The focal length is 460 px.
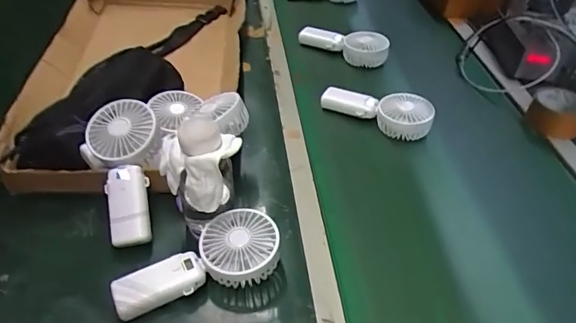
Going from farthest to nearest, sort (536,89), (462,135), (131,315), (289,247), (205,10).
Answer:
(205,10) → (462,135) → (536,89) → (289,247) → (131,315)

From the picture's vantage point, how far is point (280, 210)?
581 mm

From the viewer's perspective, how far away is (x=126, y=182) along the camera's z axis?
54.3cm

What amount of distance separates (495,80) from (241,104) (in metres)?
0.505

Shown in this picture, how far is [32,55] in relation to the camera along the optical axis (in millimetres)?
959

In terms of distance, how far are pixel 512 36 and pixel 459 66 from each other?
12.3 cm

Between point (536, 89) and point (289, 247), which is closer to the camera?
point (289, 247)

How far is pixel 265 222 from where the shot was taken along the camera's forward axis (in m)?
0.522

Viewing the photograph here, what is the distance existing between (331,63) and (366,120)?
0.782ft

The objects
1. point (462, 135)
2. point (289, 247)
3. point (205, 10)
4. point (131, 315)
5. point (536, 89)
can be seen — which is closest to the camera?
point (131, 315)

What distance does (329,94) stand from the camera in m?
0.769

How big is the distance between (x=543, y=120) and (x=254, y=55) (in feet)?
1.659

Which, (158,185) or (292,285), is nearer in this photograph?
(292,285)

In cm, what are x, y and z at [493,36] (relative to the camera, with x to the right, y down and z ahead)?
(39.7, -24.2, 89.3)

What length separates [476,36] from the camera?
2.885 feet

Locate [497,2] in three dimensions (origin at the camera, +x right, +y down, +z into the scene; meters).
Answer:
(0.462, -0.351, 1.017)

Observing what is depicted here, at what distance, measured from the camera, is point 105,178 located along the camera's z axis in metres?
0.564

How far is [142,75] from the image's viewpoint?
28.74 inches

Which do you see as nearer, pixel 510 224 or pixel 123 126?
pixel 123 126

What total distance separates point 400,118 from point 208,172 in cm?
36.5

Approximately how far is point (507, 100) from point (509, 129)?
0.053m

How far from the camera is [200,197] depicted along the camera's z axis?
509 millimetres

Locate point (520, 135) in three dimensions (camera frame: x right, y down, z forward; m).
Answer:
(0.418, -0.048, 0.830)
